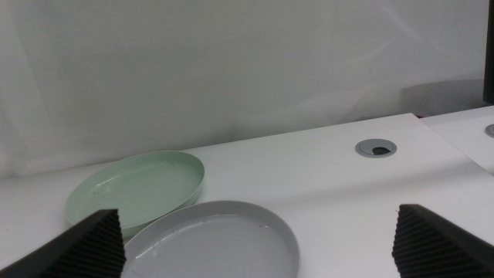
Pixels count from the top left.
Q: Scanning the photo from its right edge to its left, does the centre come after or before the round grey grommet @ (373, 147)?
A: after
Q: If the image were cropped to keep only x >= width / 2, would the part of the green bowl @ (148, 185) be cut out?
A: yes
